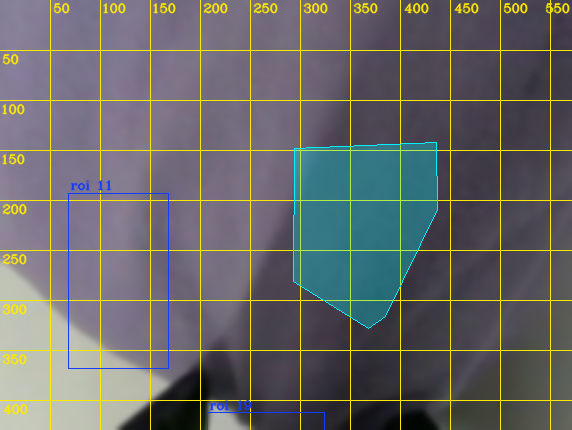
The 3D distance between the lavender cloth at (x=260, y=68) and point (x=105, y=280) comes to 6 centimetres.
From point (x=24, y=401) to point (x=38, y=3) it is 12 centimetres.
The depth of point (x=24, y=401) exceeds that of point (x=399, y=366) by 10 centimetres.
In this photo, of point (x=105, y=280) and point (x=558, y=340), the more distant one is point (x=105, y=280).
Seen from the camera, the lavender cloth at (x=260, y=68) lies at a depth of 13 centimetres.
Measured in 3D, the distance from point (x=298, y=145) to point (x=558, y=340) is 5 centimetres.
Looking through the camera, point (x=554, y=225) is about 12 centimetres away.
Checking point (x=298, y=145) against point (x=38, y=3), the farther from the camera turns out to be point (x=38, y=3).
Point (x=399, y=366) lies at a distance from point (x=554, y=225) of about 3 centimetres.
